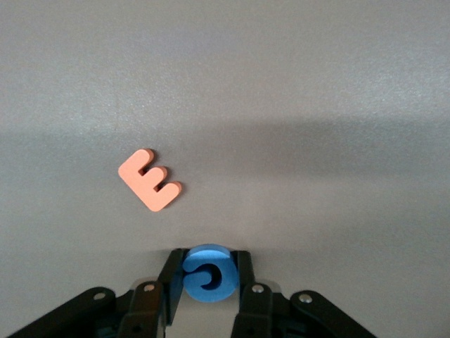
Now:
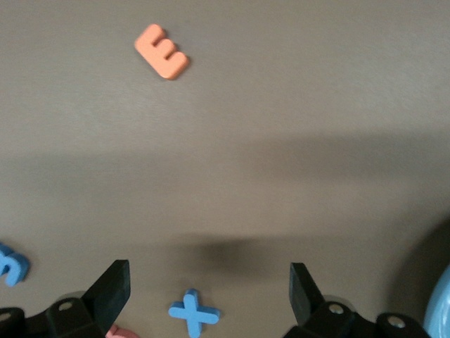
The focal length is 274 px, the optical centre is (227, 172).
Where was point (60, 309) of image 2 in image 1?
on the gripper
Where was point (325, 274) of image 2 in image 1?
out of view
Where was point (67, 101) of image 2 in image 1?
[35, 222]
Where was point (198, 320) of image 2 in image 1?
out of view
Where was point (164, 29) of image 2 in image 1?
[154, 151]
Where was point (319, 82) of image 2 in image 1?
[333, 221]
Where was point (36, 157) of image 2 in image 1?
out of view
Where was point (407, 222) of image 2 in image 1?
out of view
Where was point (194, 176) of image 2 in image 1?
[185, 312]
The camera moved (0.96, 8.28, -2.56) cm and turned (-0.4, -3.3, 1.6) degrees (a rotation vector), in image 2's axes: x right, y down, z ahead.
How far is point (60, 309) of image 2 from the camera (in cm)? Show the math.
Same point in image 1: it moves with the camera, so can't triangulate
Depth: about 10.1 cm
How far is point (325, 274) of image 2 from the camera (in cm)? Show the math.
Same point in image 1: out of view, so can't triangulate
Depth: about 19.7 cm
